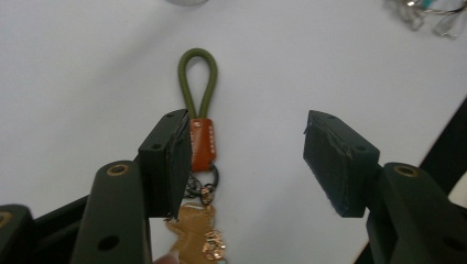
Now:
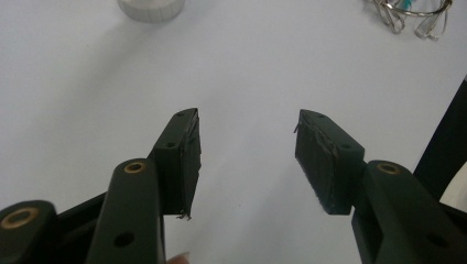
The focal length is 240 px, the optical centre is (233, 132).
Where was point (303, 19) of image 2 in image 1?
[324, 11]
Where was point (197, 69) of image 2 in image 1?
[223, 51]
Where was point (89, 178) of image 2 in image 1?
[122, 138]
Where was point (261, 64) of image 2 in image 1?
[282, 50]
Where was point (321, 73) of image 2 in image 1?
[338, 62]
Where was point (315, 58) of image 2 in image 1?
[333, 49]
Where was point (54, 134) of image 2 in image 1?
[94, 98]
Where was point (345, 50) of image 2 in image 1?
[362, 42]
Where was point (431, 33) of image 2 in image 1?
[449, 32]
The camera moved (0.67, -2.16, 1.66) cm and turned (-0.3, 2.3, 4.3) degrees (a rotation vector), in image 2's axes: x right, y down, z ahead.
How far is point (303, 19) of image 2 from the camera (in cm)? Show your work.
Same point in image 1: (324, 11)
Lens distortion: small
Corrected for the turn = (324, 11) rotated by (0.3, -2.3, -4.3) degrees = (304, 5)
Shift in y = 5 − 19 = -14 px
Pixels from centre = 5 − 132 = -127 px
Depth = (focal length × move down − pixels from centre × move ahead) ÷ shift = (240 × (-2.16) − (-127) × 1.66) ÷ (-14) = (-518.4 − (-210.82)) ÷ (-14) = -307.58 ÷ (-14) = 22.0 cm
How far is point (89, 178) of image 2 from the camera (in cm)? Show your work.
Same point in image 1: (122, 138)
Lens distortion: small
Corrected for the turn = (122, 138) rotated by (0.3, -2.3, -4.3) degrees = (111, 146)
Shift in y = 146 − 178 = -32 px
Pixels from centre = 146 − 132 = 14 px
Depth = (focal length × move down − pixels from centre × move ahead) ÷ shift = (240 × (-2.16) − 14 × 1.66) ÷ (-32) = (-518.4 − 23.24) ÷ (-32) = -541.64 ÷ (-32) = 16.9 cm
